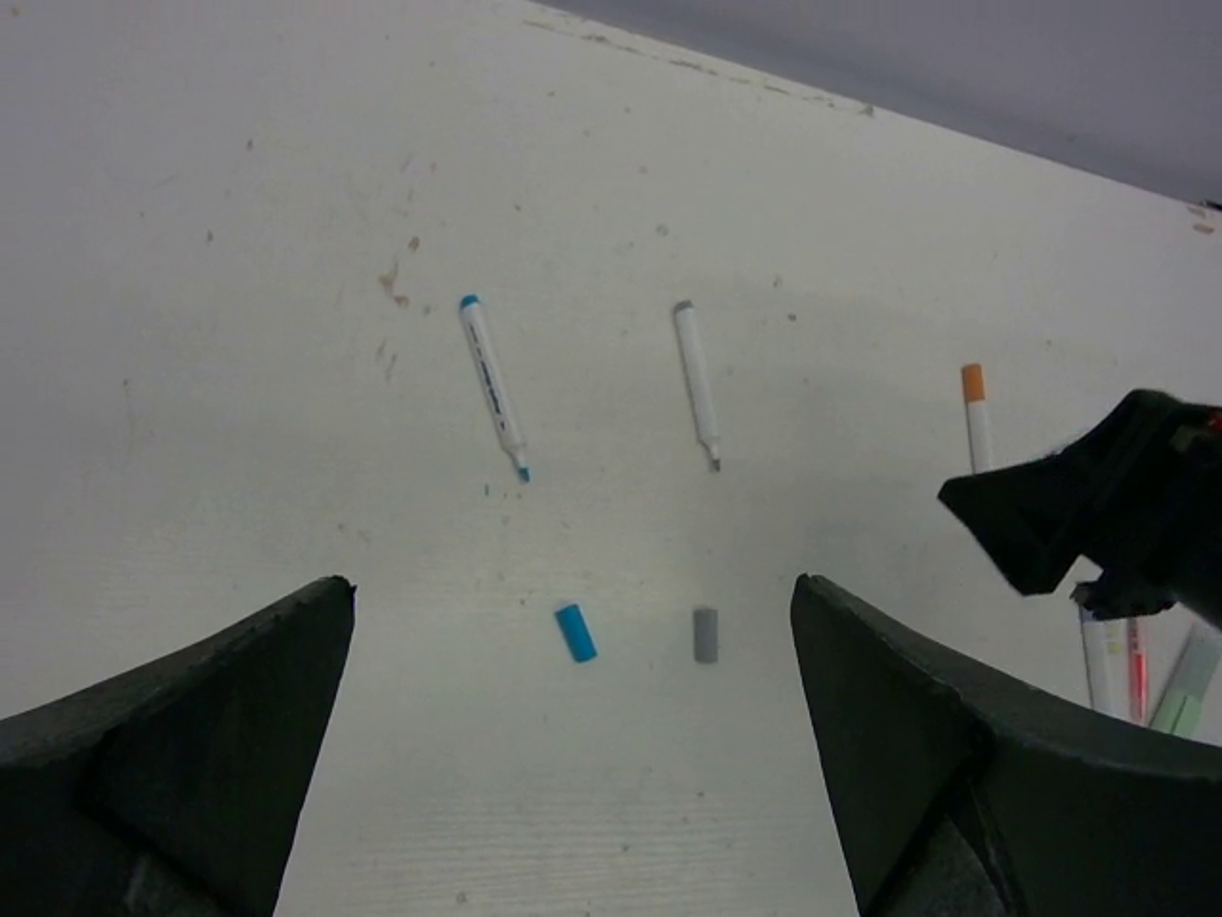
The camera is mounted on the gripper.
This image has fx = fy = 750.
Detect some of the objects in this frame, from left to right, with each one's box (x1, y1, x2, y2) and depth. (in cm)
1. white blue marker: [460, 294, 531, 483]; 42.5 cm
2. blue marker cap: [556, 604, 598, 663]; 40.1 cm
3. white gray marker: [674, 300, 720, 472]; 47.5 cm
4. green marker: [1149, 623, 1222, 737]; 53.3 cm

